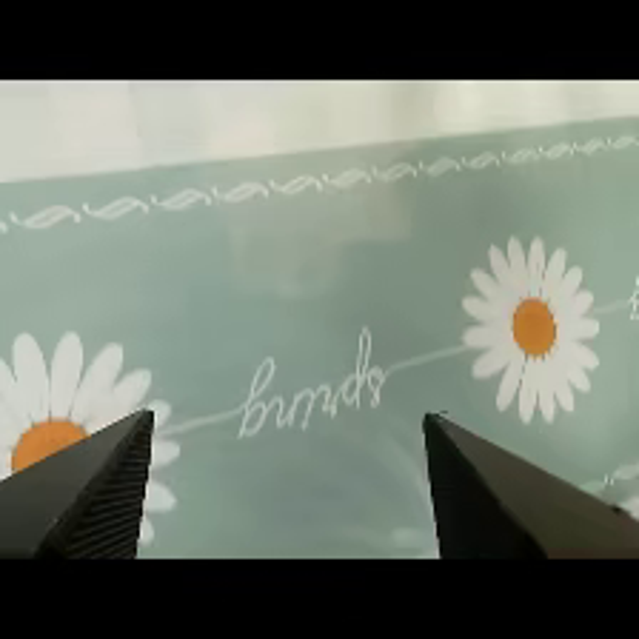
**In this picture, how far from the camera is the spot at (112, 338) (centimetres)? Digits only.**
34.1

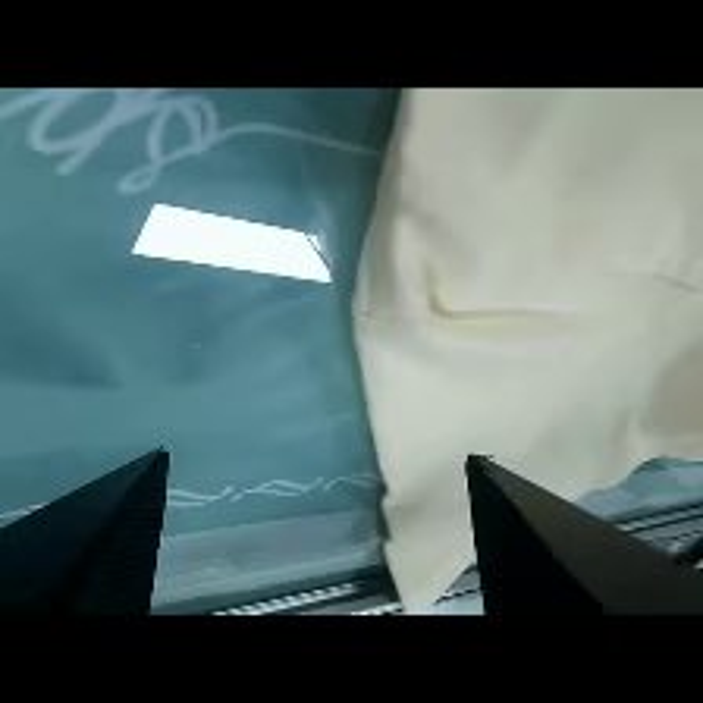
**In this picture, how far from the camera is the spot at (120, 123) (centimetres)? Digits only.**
12.5

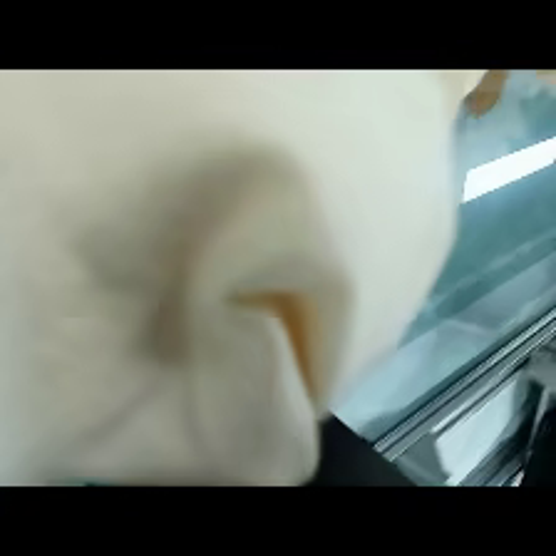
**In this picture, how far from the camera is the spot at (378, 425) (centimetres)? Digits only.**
34.3

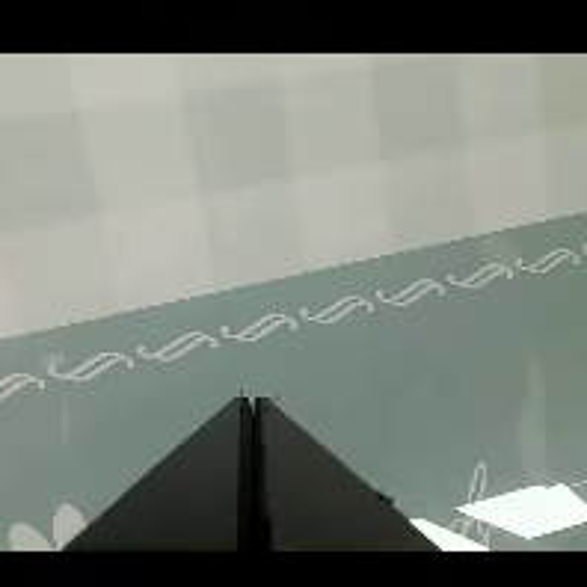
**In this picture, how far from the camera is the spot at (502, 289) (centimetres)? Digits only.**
33.1

